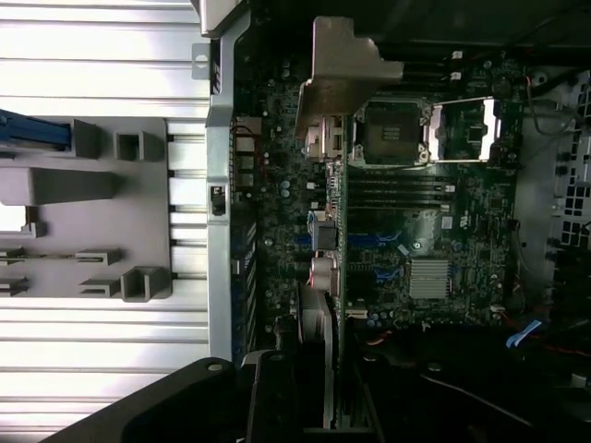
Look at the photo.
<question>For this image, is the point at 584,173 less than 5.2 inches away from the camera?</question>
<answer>No.</answer>
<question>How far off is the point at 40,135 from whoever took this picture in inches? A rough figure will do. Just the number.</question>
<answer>13</answer>
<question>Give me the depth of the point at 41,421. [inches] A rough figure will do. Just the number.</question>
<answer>18</answer>
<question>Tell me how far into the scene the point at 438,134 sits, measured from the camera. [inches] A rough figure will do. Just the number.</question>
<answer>15</answer>
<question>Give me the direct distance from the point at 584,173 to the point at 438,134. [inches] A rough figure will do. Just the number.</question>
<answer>5</answer>
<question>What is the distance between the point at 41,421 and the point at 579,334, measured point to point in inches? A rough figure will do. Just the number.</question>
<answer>24</answer>
